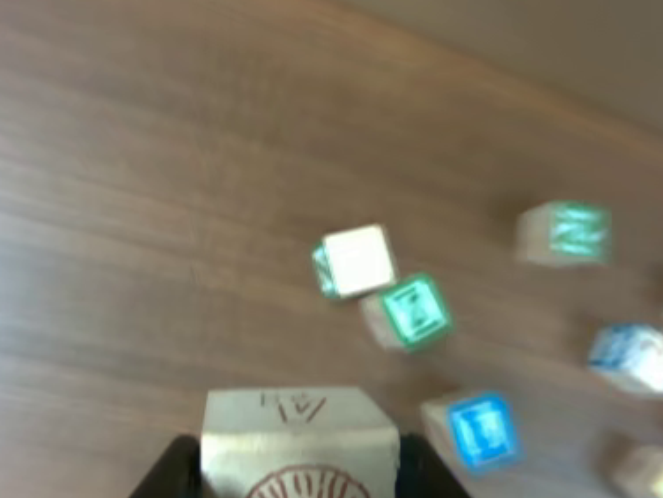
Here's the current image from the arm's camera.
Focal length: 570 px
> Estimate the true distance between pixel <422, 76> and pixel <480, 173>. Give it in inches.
2.6 inches.
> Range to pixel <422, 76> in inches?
13.6 inches.
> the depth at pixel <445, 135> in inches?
13.5 inches.
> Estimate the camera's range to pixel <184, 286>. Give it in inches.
11.3 inches.
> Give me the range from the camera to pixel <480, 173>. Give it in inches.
13.5 inches.
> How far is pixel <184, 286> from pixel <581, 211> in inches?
8.6 inches.
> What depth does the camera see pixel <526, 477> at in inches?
12.4 inches.
